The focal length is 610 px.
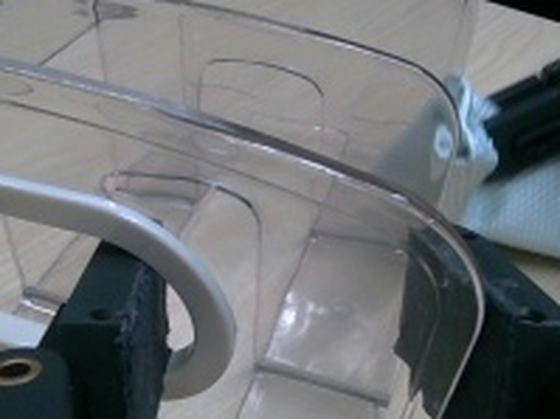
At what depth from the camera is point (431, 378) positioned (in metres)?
0.090

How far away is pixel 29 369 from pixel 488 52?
45.1 centimetres

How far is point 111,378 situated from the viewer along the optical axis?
2.78 inches

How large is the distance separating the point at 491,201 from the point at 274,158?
0.191 m

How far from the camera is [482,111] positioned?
0.239 metres

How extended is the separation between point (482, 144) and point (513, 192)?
3.0 cm

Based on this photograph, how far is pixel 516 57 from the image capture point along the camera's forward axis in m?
0.453

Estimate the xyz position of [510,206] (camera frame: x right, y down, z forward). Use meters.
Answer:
(0.091, -0.001, 0.250)

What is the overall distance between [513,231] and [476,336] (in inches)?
7.22

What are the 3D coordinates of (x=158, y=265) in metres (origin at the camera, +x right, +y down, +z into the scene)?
(-0.017, 0.008, 0.085)

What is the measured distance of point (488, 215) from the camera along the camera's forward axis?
0.250 metres

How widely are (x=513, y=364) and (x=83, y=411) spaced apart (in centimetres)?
5.1

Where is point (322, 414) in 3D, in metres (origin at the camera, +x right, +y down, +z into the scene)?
(0.014, 0.071, 0.210)

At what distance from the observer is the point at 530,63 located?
44.9cm

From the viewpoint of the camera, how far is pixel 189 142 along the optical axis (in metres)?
0.078

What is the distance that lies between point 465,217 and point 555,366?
0.596 feet

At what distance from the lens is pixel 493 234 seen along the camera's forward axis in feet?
0.833

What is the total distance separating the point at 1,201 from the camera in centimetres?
8.6
